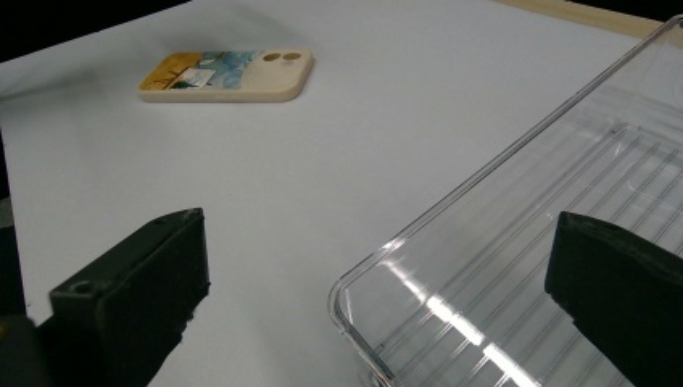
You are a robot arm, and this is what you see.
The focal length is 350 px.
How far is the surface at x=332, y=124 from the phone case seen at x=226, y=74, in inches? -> 5.1 inches
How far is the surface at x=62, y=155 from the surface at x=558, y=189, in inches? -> 15.3 inches
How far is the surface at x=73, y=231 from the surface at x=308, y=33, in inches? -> 11.6 inches
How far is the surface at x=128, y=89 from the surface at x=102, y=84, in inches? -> 1.6 inches
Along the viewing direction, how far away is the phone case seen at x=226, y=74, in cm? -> 33.2 centimetres
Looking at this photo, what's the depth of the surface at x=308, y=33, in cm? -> 38.8 centimetres
